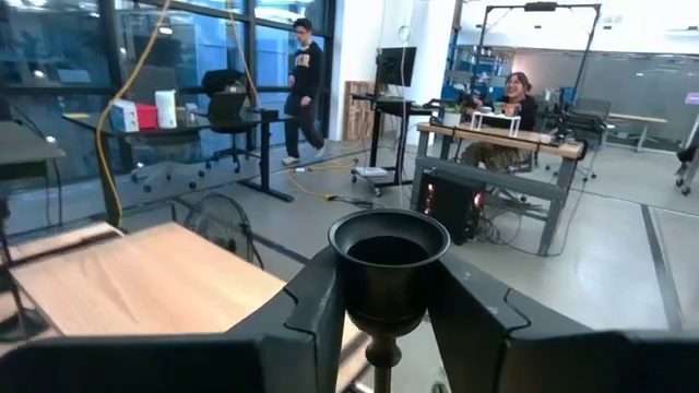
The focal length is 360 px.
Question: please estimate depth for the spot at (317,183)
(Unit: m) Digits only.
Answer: 3.94

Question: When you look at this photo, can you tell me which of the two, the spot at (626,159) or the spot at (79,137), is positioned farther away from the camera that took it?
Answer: spot at (626,159)

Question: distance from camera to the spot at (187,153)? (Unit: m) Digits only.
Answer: 3.87

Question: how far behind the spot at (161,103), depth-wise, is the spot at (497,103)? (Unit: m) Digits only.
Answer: 0.69

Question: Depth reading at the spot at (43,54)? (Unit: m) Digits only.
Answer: 3.08

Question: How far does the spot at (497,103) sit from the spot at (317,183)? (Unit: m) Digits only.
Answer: 2.00

